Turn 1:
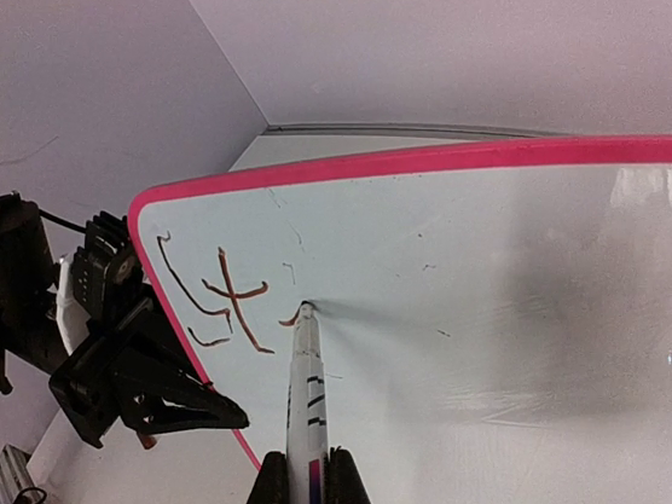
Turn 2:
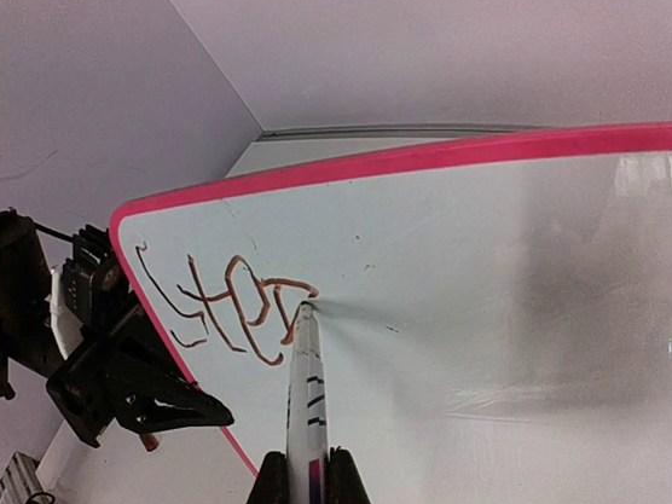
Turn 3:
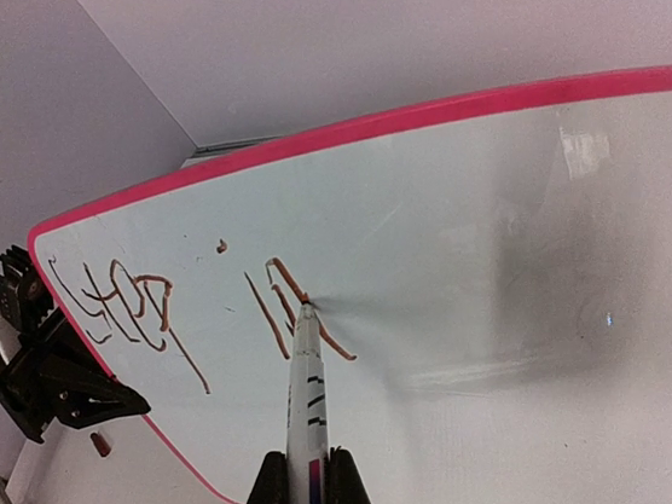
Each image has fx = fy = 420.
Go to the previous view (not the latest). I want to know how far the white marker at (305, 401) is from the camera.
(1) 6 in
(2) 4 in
2

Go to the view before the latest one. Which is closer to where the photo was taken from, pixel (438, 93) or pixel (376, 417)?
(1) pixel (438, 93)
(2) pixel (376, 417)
2

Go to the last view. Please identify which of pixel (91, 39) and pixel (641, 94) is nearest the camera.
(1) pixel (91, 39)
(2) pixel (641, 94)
2

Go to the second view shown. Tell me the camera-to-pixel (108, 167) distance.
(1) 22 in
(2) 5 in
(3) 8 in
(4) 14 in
1

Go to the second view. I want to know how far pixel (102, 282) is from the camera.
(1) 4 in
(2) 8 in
2

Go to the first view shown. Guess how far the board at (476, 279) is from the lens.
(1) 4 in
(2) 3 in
1

